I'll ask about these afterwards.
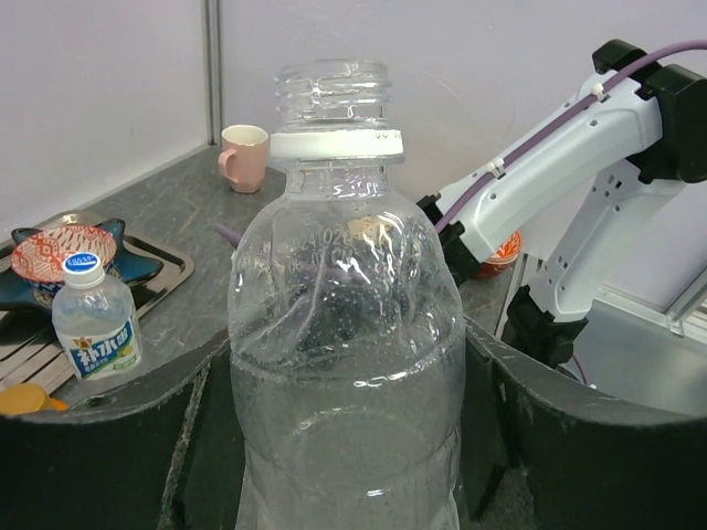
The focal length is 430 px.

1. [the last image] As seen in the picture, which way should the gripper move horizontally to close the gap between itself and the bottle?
left
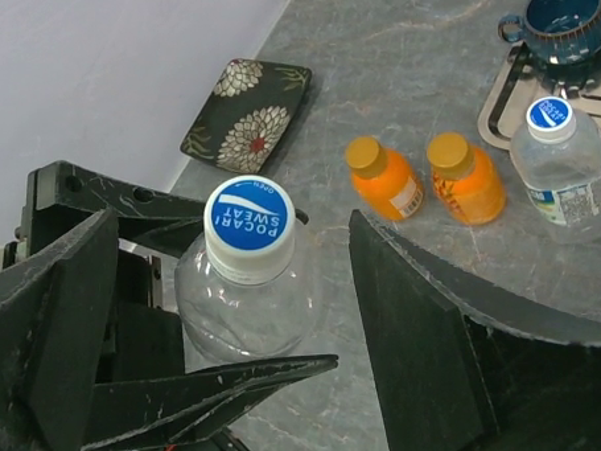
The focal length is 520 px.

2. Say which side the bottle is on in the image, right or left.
right
